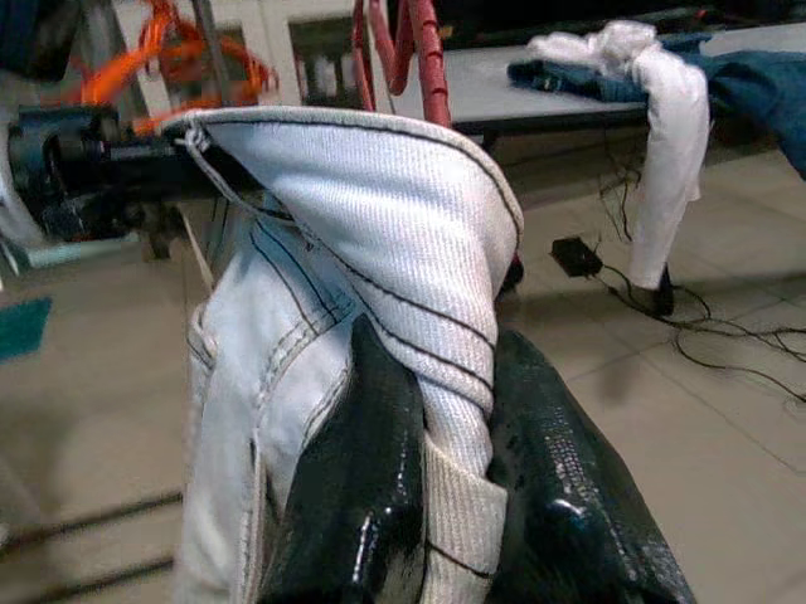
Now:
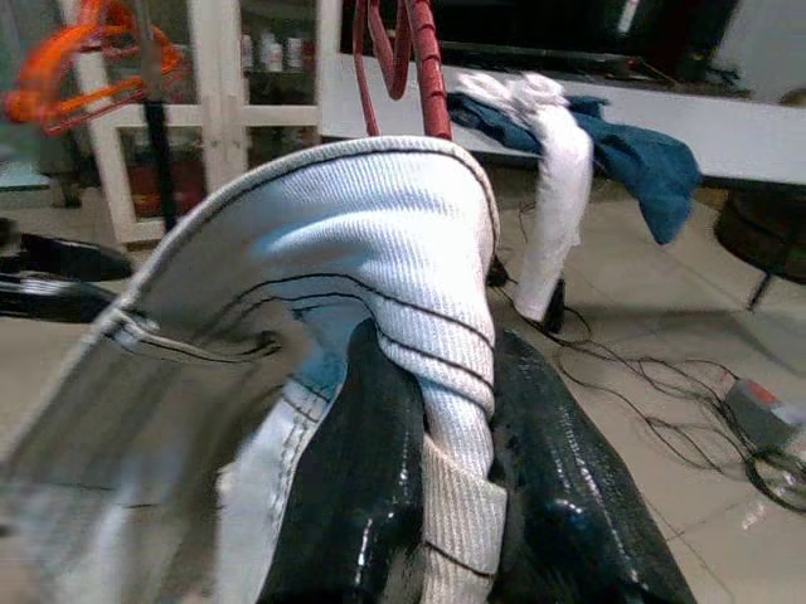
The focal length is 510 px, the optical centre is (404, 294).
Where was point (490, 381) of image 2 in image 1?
on the gripper
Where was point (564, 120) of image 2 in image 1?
[668, 60]
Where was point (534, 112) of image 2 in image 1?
[630, 59]
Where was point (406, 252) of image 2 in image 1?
moved
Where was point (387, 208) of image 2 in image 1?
moved
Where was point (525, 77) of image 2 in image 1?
[609, 28]
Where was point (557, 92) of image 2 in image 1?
[651, 35]
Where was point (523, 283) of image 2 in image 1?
[637, 251]
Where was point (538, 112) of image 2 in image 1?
[635, 58]
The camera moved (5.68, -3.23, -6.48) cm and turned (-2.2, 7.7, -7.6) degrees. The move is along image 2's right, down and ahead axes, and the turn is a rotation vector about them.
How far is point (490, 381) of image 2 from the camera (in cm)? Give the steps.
Same point in image 1: it moves with the camera, so can't triangulate
Estimated depth ≈ 6.9 cm
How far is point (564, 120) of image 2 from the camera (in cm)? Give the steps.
Same point in image 1: (668, 60)
Lens distortion: small
With the camera's turn undone = (668, 60) rotated by (2.2, -7.7, 7.6) degrees = (618, 82)
Parallax in x = 618 - 564 = 54 px
Pixels from centre = 618 - 404 = 214 px
Depth = (focal length · move right - pixels from centre · move ahead) / parallax = (510 · 5.68 - 214 · (-6.48)) / 54 = (2896.8 - (-1386.72)) / 54 = 4283.52 / 54 = 79.3 cm
